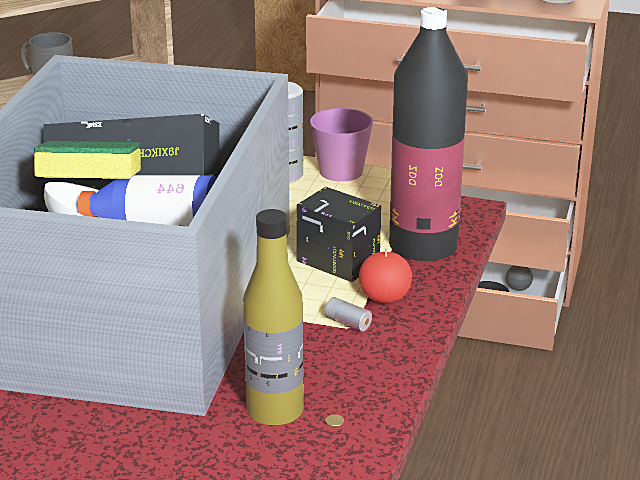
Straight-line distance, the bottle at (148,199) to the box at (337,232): 0.25 m.
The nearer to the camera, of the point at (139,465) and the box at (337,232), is the point at (139,465).
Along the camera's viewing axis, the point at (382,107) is 2.93 m out.
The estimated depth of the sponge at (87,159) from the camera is 1.51 m.
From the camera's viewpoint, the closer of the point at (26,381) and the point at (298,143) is the point at (26,381).
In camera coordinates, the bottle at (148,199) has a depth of 1.50 m.
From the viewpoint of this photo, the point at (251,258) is 1.56 m away.
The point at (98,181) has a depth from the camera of 1.62 m.
